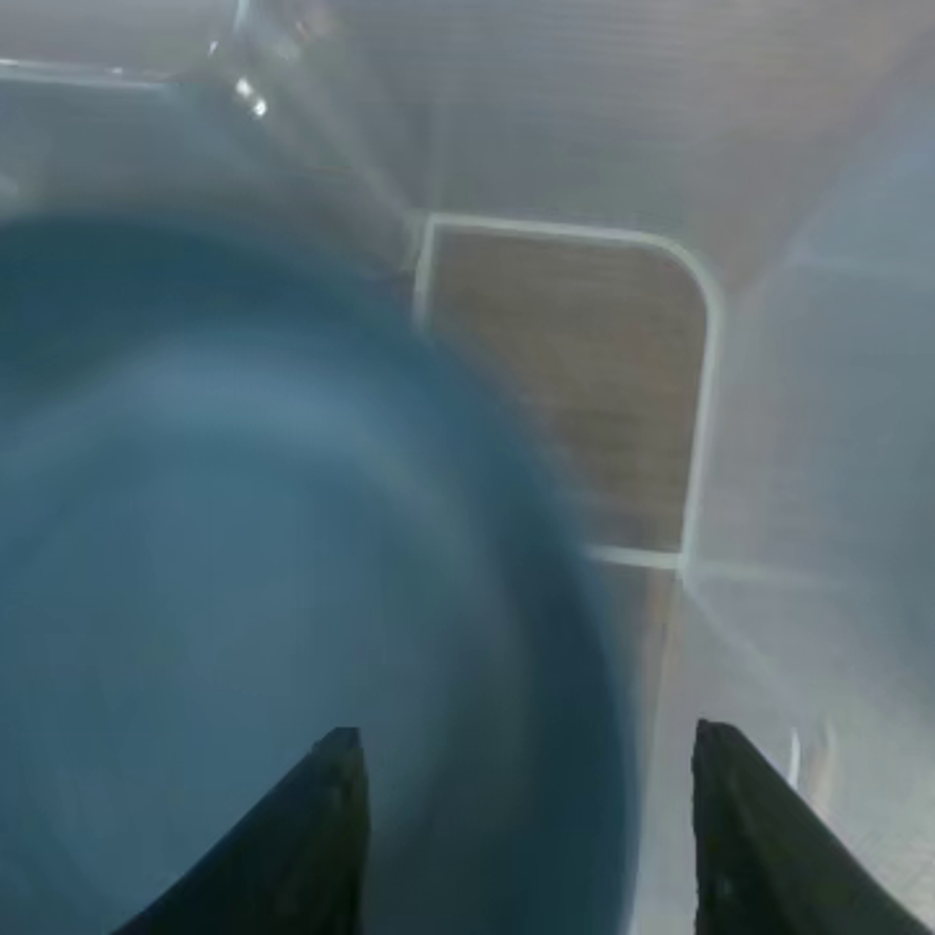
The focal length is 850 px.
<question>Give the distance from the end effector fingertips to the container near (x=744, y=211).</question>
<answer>~15.1 cm</answer>
